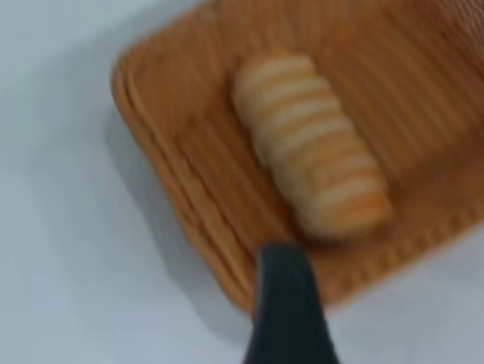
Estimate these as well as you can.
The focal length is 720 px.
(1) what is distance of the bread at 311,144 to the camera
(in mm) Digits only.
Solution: 461
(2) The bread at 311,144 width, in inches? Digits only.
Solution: 2.5
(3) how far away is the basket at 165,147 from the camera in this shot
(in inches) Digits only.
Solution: 16.5
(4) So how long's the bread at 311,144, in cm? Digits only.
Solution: 14.1
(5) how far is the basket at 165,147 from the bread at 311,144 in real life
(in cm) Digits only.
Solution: 10.2
